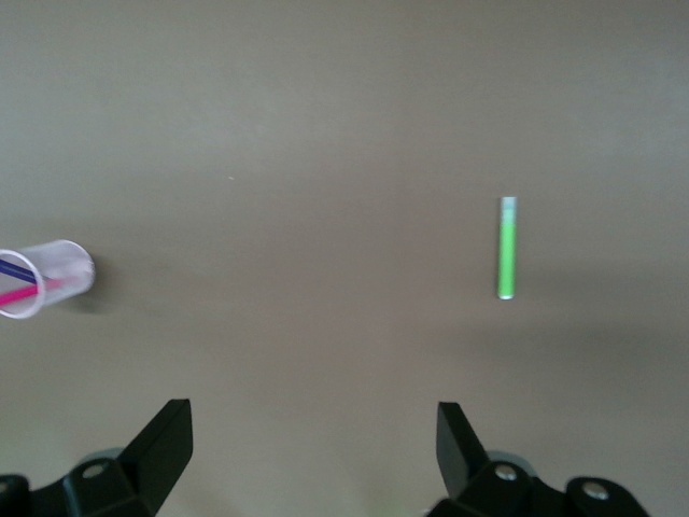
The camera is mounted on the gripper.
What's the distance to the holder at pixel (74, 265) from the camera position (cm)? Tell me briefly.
The holder at pixel (74, 265) sits about 58.8 centimetres away.

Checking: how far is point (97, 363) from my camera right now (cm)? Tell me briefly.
It's roughly 65.3 centimetres from the lens.

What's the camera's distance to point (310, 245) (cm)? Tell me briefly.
Roughly 56.9 centimetres from the viewpoint.

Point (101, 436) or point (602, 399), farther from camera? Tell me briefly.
Point (101, 436), by depth.

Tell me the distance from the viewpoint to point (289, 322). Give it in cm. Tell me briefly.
I'd estimate 59.7 centimetres.

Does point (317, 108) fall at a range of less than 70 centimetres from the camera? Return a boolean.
True

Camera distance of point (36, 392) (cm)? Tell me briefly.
Roughly 68.0 centimetres from the viewpoint.

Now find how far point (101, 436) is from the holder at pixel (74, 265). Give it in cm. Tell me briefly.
Somewhere around 29.9 centimetres.

